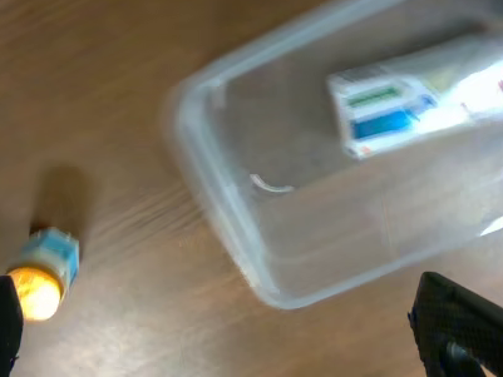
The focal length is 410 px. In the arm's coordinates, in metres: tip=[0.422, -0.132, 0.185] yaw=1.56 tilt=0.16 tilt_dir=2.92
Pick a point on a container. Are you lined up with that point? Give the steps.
Container: at (324, 218)
Going straight down, the gripper lands at: (211, 117)
Gap right in the image ~ 0.087 m
Gap up in the image ~ -0.080 m
Image right, in the arm's axes = (cos(yaw), sin(yaw)) = (cos(1.56), sin(1.56)) = (0.011, 1.000)
Image up, in the arm's axes = (-sin(yaw), cos(yaw)) = (-1.000, 0.011)
Move = gap right * image right + gap up * image up = 0.087 * (0.011, 1.000) + (-0.080) * (-1.000, 0.011) = (0.081, 0.086) m
Target = tip + move = (0.422, -0.132) + (0.081, 0.086) = (0.503, -0.046) m
Length of the move = sqrt(0.081**2 + 0.086**2) = 0.118 m
Lined up (within 0.02 m)? 0.118 >= 0.02, so no
